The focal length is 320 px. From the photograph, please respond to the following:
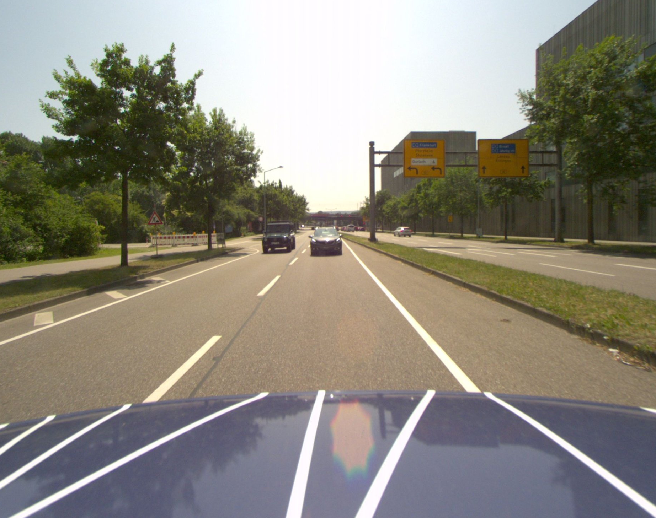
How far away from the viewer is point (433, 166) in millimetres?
24384

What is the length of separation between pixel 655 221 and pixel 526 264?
20832 mm

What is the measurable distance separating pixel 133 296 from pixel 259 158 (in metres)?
15.7

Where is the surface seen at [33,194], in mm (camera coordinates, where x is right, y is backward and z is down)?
(-17297, -18362, -3806)

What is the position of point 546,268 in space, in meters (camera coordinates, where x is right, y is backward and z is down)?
(7.81, -11.86, 0.30)

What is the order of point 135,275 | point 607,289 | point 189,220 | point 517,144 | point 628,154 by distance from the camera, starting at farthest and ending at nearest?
point 189,220, point 517,144, point 628,154, point 135,275, point 607,289

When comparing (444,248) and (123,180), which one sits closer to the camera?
(123,180)

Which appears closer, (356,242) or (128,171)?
(128,171)

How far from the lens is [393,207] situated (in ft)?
236

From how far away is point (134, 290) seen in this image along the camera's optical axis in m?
9.36

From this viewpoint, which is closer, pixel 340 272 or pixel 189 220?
pixel 340 272

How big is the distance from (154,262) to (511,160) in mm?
25471

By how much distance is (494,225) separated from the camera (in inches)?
1855

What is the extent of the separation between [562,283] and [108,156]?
13.8 metres

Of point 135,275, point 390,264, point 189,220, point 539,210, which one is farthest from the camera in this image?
point 189,220

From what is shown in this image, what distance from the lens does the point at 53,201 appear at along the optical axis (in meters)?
21.2

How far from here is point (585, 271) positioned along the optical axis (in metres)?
11.1

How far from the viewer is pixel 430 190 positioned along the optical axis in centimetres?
5223

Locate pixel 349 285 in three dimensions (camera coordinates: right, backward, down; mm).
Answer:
(581, -9021, 702)

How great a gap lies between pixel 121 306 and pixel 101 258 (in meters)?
14.2

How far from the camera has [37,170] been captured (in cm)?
1910

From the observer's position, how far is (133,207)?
41270 millimetres

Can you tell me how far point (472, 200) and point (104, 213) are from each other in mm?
47015
